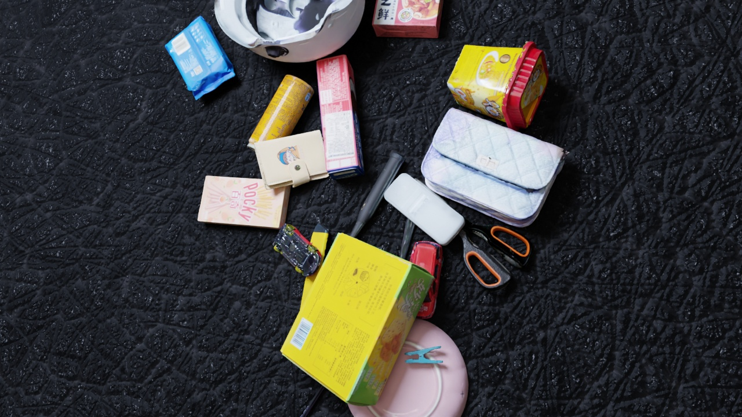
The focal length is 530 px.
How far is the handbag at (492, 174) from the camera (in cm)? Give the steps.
Edge pixels: (431, 142), (549, 192)
Physical size ~ 19.6 cm
Apparent size = sqrt((549 - 431)**2 + (192 - 142)**2) = 128 px
Depth = focal length * physical size / apparent size = 530 * 19.6 / 128 = 81.2 cm
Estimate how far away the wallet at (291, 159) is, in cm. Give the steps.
Edge pixels: (258, 167), (324, 154)
Physical size ~ 11.4 cm
Apparent size = sqrt((324 - 258)**2 + (167 - 154)**2) = 67 px
Depth = focal length * physical size / apparent size = 530 * 11.4 / 67 = 90.2 cm
